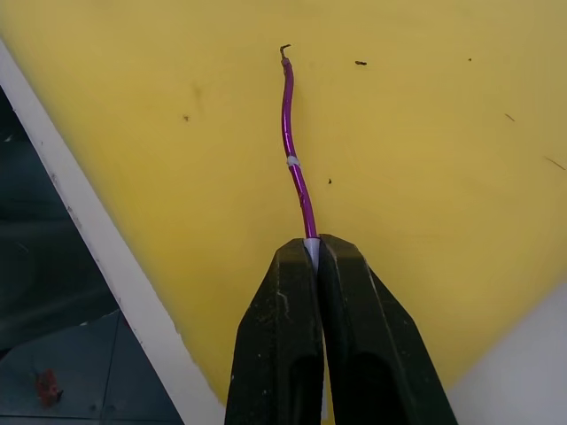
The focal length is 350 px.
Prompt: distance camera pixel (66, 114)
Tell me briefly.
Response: In camera coordinates, pixel (66, 114) has a depth of 4.6 in.

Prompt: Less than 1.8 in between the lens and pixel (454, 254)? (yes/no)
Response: No.

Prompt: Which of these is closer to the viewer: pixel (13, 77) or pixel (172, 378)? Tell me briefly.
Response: Comparing pixel (13, 77) and pixel (172, 378), the smaller distance from the camera belongs to pixel (172, 378).

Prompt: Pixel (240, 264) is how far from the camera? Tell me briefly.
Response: The camera sees pixel (240, 264) at a depth of 4.1 in.

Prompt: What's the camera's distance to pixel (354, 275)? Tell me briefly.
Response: From the viewpoint of this photo, pixel (354, 275) is 2.9 in away.

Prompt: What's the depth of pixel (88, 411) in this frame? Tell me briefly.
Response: The distance from the camera to pixel (88, 411) is 28.0 in.

